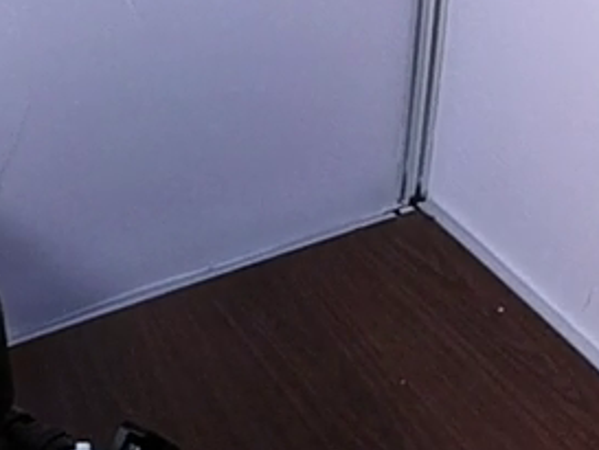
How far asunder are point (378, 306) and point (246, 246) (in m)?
0.20

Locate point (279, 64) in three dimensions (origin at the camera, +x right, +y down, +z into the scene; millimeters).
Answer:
(-22, -177, 815)

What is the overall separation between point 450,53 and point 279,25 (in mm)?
219

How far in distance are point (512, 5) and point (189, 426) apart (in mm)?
541

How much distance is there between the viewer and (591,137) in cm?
70.3

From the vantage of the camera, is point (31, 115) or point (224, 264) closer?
point (31, 115)

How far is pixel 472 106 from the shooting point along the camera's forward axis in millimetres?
860

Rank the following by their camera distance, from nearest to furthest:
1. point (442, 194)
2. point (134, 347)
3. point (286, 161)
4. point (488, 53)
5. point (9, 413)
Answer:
1. point (9, 413)
2. point (134, 347)
3. point (488, 53)
4. point (286, 161)
5. point (442, 194)

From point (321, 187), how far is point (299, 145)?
75mm

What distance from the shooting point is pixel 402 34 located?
0.88m

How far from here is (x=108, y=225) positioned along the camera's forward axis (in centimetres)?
80.8

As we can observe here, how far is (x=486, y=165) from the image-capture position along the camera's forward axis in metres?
0.87

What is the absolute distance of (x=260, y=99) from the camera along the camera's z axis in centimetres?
82.3

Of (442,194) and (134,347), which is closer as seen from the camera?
(134,347)

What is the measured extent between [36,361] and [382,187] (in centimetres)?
50.4

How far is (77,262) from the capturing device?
0.81m

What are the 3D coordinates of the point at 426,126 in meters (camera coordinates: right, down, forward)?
(0.163, -0.127, 0.944)

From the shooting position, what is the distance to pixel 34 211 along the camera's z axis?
0.75 meters

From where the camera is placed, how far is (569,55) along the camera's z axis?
69.8 centimetres

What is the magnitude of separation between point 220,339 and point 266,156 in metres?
0.23

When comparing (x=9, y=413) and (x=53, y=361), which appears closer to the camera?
(x=9, y=413)

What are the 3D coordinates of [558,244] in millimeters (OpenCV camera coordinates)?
(285, 20, 788)

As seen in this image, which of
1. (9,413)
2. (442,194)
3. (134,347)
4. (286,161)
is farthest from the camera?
(442,194)
